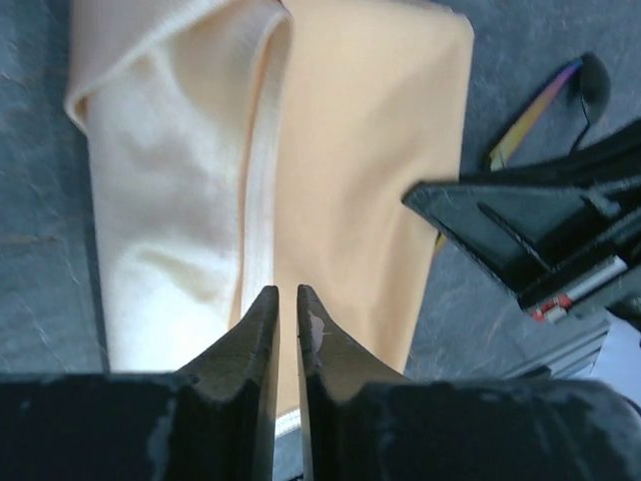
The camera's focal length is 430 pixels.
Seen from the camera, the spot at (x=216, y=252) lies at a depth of 17.5 cm.
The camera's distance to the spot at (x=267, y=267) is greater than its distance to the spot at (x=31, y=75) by 6.6 cm.
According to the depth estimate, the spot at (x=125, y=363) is 17.4 cm from the camera.
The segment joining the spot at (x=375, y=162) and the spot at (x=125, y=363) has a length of 14.8 cm.
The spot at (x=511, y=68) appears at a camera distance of 29.0 cm.
